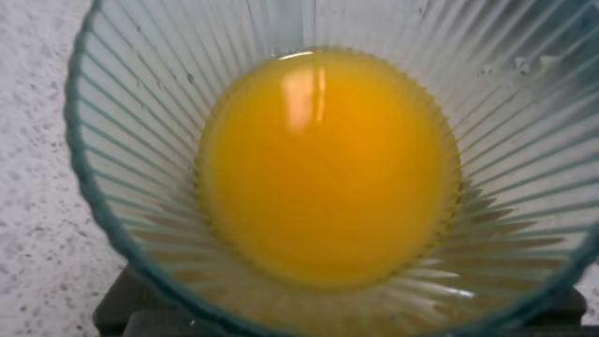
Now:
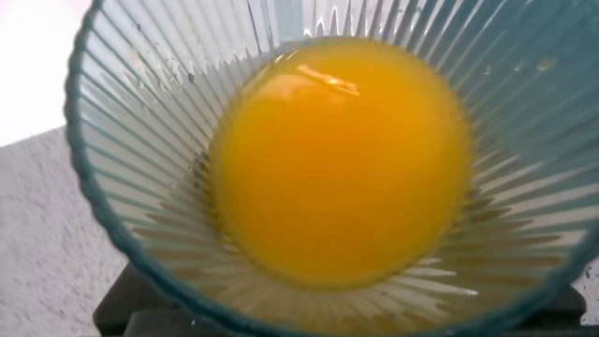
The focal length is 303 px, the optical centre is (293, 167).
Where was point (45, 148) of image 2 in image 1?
out of view
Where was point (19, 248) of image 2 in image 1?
out of view
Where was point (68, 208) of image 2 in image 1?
out of view
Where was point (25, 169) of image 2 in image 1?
out of view
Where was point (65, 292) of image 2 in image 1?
out of view
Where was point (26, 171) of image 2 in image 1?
out of view
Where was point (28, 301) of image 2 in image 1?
out of view
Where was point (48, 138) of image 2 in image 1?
out of view
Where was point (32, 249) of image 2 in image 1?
out of view
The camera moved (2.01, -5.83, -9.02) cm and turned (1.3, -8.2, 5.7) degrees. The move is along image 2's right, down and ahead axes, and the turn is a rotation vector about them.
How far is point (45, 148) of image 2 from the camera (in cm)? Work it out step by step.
Match in image 1: out of view, so can't triangulate
Estimated depth ≈ 35.6 cm
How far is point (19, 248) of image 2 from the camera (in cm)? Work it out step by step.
Match in image 1: out of view, so can't triangulate
Estimated depth ≈ 31.1 cm
